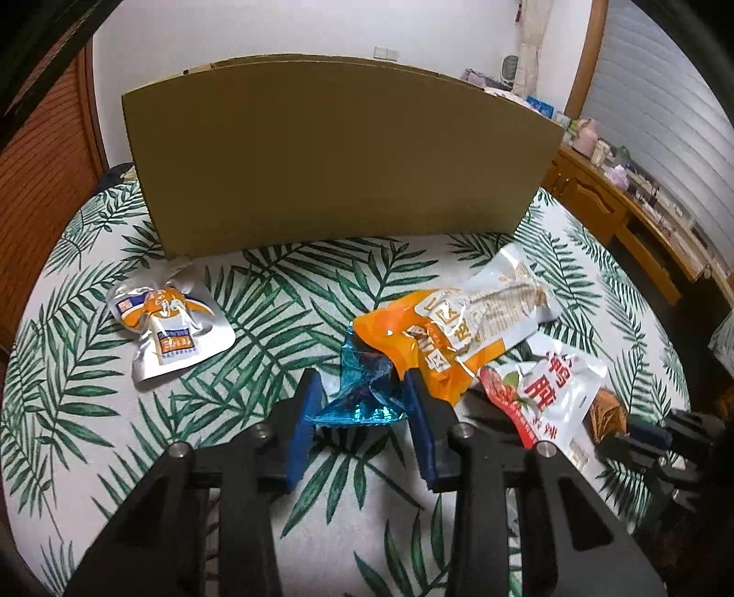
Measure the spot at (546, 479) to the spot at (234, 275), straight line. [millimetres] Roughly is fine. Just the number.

185

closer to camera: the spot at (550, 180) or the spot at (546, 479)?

spot at (546, 479)

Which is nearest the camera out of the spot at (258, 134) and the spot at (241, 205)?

spot at (258, 134)

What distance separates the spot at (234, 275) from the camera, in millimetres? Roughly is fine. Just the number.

166

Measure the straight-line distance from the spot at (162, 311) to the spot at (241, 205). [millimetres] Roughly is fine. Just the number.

78

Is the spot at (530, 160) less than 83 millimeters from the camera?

No

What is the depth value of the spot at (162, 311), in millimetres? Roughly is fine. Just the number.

123

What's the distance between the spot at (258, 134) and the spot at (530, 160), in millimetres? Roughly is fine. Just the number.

200

